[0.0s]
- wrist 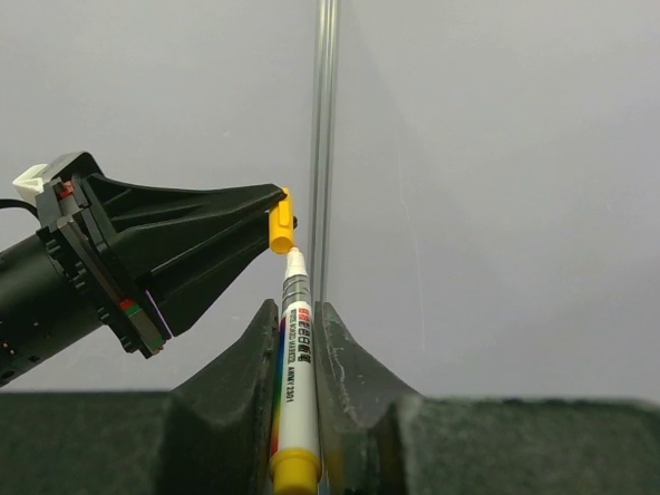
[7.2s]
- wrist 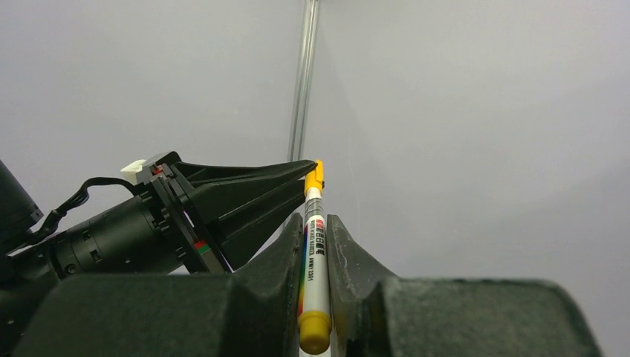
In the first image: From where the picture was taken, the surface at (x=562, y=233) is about twenty-seven inches away.
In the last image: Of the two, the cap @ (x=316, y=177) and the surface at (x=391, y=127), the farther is the surface at (x=391, y=127).
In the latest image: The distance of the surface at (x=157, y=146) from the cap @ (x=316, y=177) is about twenty inches.
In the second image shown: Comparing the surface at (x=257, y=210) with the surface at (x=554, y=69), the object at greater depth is the surface at (x=554, y=69).
